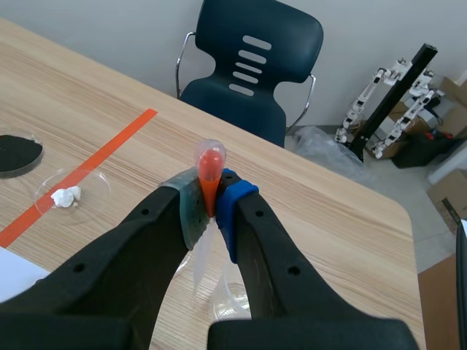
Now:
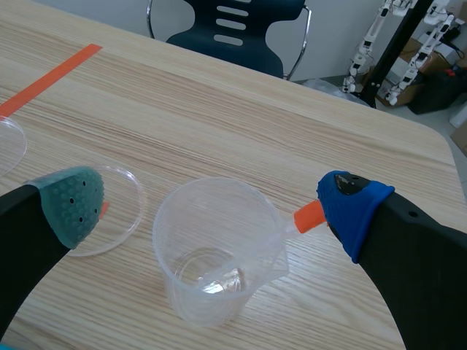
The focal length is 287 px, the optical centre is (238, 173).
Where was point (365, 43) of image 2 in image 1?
[359, 102]
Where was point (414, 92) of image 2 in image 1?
[398, 148]
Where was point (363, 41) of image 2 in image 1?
[357, 100]
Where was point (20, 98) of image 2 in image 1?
[102, 153]
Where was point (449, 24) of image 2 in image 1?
[429, 97]
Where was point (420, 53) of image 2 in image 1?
[405, 117]
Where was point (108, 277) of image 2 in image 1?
[171, 297]
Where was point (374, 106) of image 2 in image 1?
[362, 157]
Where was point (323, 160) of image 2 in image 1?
[317, 223]
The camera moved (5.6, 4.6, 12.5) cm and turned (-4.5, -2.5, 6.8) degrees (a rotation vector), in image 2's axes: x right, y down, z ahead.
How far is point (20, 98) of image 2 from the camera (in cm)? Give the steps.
Same point in image 1: (102, 153)
Lens distortion: small
Corrected for the turn = (102, 153) rotated by (4.5, 2.5, -6.8) degrees = (114, 146)
Disparity in x = 114 - 20 = 94 px
Pixels from centre = 114 - 238 = -124 px
Depth = (focal length × move right - pixels from centre × move ahead) / disparity = (287 × 5.6 - (-124) × 12.5) / 94 = (1607.2 - (-1550)) / 94 = 3157.2 / 94 = 33.6 cm
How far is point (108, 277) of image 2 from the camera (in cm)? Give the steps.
Same point in image 1: (171, 297)
Lens distortion: small
Corrected for the turn = (171, 297) rotated by (4.5, 2.5, -6.8) degrees = (199, 276)
Disparity in x = 199 - 108 = 91 px
Pixels from centre = 199 - 238 = -39 px
Depth = (focal length × move right - pixels from centre × move ahead) / disparity = (287 × 5.6 - (-39) × 12.5) / 91 = (1607.2 - (-487.5)) / 91 = 2094.7 / 91 = 23.0 cm
